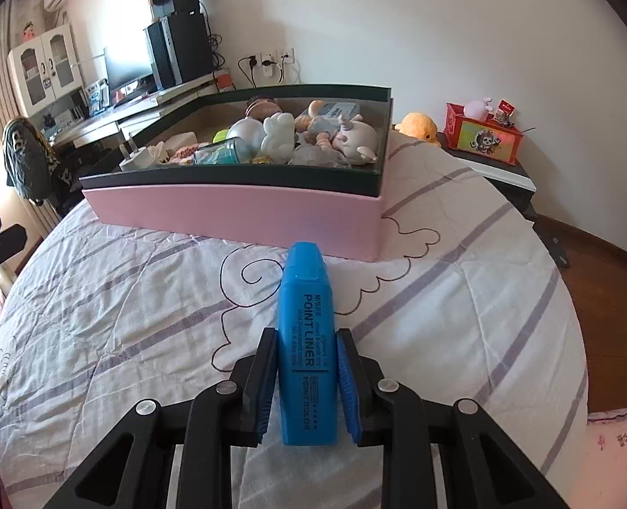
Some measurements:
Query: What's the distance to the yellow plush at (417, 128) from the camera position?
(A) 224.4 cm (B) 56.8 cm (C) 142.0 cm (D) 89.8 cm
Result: D
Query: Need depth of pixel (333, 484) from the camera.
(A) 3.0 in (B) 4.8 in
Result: A
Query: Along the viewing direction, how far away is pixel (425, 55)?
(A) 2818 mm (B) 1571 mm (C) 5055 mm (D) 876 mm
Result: D
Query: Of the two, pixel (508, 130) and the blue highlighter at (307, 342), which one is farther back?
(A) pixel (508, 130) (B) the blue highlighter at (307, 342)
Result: A
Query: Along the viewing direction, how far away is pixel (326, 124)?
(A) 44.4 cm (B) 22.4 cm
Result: B
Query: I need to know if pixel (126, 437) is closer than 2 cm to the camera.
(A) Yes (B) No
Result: B
